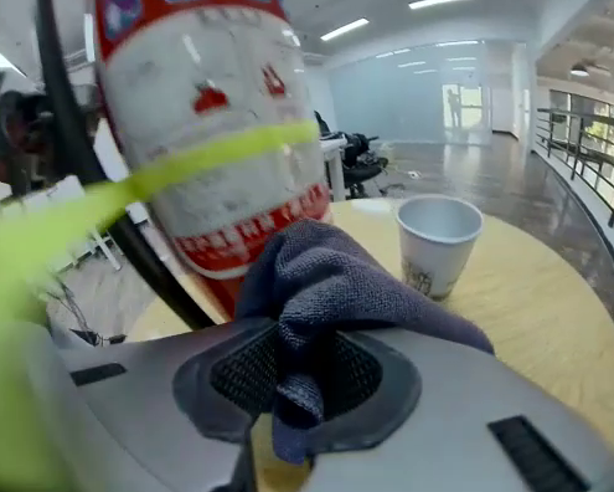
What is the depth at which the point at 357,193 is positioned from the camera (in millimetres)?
1710

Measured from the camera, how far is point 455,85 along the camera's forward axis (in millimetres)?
2568

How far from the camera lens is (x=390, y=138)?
14.202 ft

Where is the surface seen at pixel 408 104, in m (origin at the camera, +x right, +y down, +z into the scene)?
(2.562, -3.373, 3.508)

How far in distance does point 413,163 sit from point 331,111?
353.5cm

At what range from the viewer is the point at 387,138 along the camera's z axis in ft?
14.335

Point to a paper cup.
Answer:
(440, 244)

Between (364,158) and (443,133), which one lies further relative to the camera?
(443,133)

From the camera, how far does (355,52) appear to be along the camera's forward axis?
10.814ft

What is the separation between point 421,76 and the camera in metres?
2.901

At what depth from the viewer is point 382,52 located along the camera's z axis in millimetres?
2979

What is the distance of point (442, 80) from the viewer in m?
2.680

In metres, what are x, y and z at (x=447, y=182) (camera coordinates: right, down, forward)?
(1.783, -0.754, 1.964)

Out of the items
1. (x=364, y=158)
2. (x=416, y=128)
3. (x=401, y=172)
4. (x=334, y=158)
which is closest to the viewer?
(x=334, y=158)

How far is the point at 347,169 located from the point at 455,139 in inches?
164.98

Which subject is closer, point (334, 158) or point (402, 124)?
point (334, 158)

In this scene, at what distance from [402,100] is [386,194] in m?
3.656

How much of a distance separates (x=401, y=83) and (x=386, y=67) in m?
0.571
